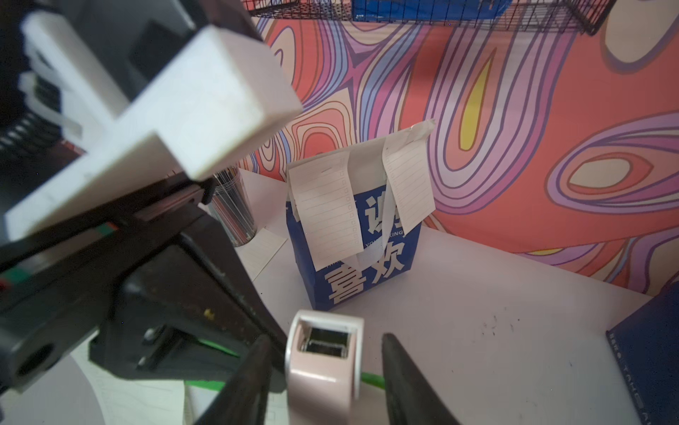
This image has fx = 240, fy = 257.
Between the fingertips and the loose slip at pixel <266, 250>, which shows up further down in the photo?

the fingertips

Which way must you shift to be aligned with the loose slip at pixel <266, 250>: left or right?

left

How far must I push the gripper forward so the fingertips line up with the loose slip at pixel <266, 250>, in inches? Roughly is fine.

14 inches

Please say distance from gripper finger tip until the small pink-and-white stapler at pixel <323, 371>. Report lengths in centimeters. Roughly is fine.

1 centimeter

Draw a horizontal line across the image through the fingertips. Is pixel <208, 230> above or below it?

above

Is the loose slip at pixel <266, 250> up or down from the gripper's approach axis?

down

